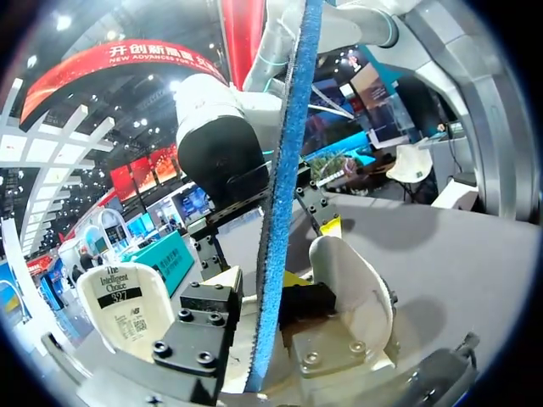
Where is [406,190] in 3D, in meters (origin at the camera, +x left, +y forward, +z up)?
(-1.557, 1.530, 0.138)

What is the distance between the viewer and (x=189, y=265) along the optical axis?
588mm

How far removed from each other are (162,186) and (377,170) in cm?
663.6

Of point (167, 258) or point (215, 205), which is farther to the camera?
point (167, 258)

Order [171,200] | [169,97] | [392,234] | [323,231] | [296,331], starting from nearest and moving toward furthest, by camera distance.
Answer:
[296,331] < [323,231] < [392,234] < [169,97] < [171,200]

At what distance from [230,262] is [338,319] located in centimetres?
46.2

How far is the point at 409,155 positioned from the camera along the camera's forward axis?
4.458ft

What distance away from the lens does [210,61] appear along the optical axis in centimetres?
402.2

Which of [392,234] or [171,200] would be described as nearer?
[392,234]

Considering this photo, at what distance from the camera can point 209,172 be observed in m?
0.148

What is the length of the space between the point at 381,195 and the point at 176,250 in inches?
104.54

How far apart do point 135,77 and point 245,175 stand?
5479 mm

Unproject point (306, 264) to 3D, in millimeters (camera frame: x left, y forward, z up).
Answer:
(-74, 306, -110)

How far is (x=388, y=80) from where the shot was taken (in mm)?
1354

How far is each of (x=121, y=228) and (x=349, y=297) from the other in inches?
265.05

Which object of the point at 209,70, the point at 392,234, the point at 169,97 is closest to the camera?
the point at 392,234

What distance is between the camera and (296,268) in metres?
0.308

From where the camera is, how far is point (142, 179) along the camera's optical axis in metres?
5.485

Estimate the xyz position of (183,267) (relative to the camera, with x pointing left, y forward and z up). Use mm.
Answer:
(279, 540, -220)

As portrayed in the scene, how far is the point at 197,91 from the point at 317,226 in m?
0.229

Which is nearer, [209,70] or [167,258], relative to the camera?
[167,258]

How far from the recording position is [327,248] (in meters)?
0.087

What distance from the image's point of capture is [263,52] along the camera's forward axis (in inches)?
14.98
